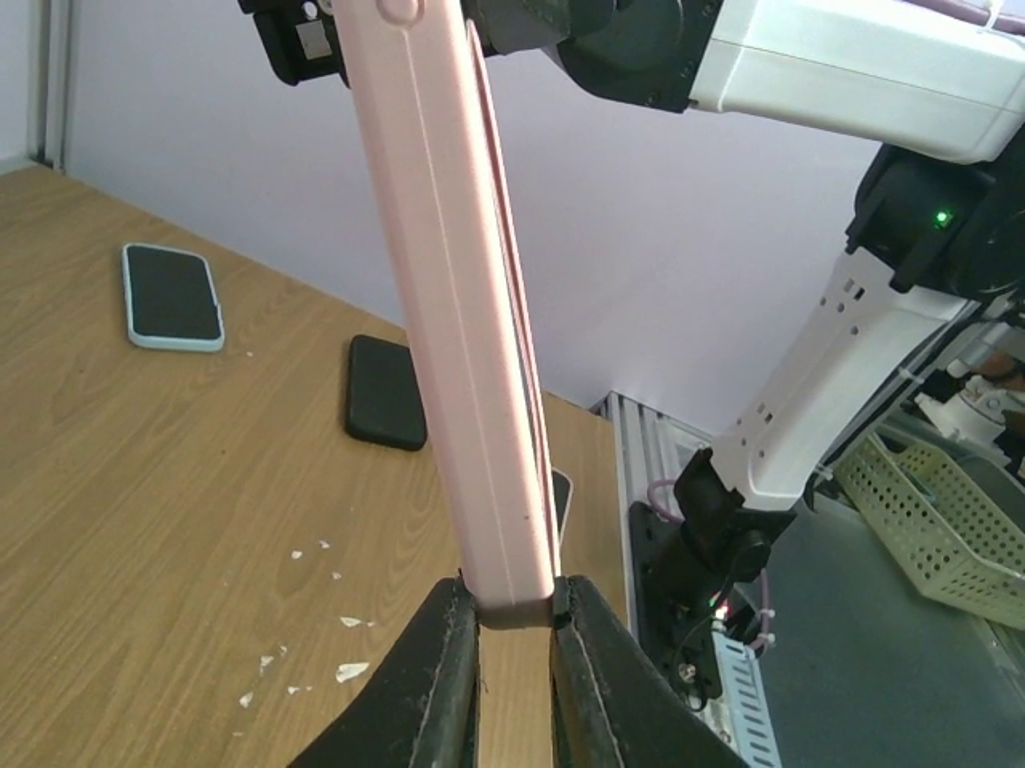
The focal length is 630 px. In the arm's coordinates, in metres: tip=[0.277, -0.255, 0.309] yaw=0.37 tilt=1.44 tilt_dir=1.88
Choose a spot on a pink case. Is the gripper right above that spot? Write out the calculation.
Pink case: at (414, 63)
Going straight down, the gripper lands at: (515, 615)
Error right in the image ~ -0.040 m
Error up in the image ~ 0.011 m
Image right, in the arm's axes = (cos(yaw), sin(yaw)) = (cos(0.37), sin(0.37)) = (0.932, 0.362)
Image up, in the arm's axes = (-sin(yaw), cos(yaw)) = (-0.362, 0.932)
Move = error right * image right + error up * image up = -0.040 * (0.932, 0.362) + 0.011 * (-0.362, 0.932) = (-0.041, -0.004) m
Goal = tip + move = (0.277, -0.255) + (-0.041, -0.004) = (0.236, -0.259) m
Distance to move = sqrt((-0.041)**2 + (-0.004)**2) = 0.041 m
Lined up (within 0.02 m)? 0.041 >= 0.02, so no
